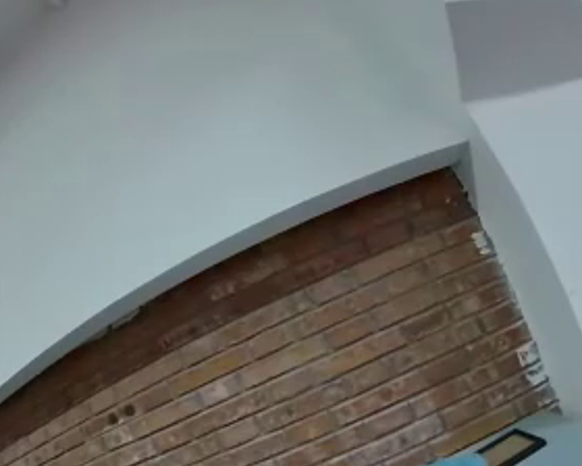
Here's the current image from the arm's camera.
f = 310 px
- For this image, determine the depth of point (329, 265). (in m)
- That's 0.771 m.
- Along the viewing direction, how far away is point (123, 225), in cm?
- Its depth is about 77.7 cm.
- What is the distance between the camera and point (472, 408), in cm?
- Maybe 57.4 cm.
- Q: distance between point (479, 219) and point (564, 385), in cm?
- Close to 47.0 cm.
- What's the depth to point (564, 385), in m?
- Somewhere near 0.493 m.
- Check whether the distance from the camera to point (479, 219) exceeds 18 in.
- Yes
